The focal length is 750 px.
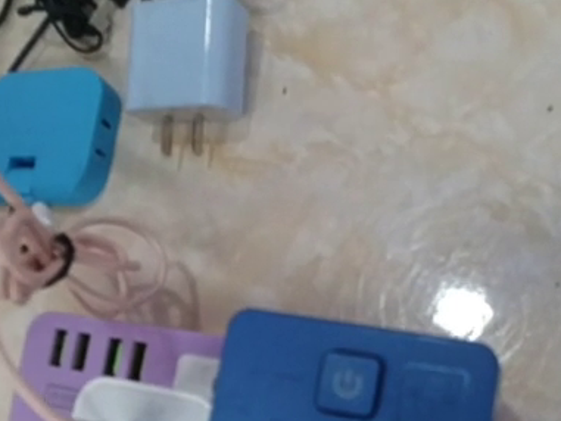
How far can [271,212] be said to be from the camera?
270 millimetres

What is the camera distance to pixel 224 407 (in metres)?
0.16

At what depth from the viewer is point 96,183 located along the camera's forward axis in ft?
0.96

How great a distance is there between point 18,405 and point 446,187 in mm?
164

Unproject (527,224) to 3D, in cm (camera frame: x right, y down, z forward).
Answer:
(8.1, 0.4, 23.9)

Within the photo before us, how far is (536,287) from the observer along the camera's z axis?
9.12 inches

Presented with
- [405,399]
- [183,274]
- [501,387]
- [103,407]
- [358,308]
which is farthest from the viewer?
[183,274]

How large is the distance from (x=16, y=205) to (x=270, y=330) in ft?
0.25

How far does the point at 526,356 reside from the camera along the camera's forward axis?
0.742ft

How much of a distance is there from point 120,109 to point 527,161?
0.16 metres

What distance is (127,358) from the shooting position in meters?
0.24

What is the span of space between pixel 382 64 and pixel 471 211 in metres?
0.07

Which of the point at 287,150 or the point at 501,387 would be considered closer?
the point at 501,387

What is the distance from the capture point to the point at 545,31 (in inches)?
10.11

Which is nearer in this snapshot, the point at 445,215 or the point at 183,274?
the point at 445,215

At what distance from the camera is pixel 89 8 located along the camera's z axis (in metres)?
0.32

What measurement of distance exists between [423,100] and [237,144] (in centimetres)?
7.1

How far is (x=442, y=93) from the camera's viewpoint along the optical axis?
262 mm

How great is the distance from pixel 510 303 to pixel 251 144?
111mm

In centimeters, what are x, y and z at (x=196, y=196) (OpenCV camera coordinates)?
(-3.2, -0.5, 28.2)

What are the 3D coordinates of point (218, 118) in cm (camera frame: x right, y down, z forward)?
(-2.3, -3.5, 28.3)

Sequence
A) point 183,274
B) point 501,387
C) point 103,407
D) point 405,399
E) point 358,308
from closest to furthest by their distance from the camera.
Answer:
point 405,399, point 103,407, point 501,387, point 358,308, point 183,274
